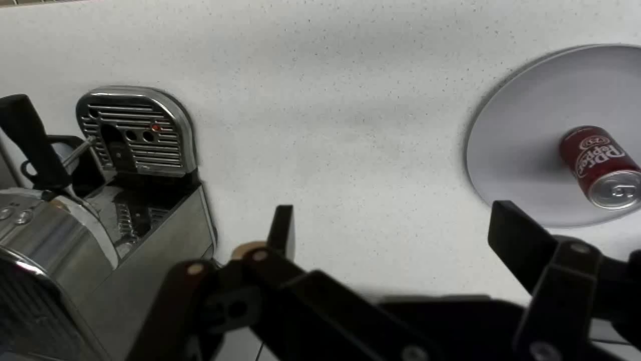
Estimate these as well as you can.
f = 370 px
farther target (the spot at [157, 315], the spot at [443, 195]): the spot at [443, 195]
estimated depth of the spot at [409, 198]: 58.8cm
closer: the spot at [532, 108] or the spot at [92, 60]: the spot at [532, 108]
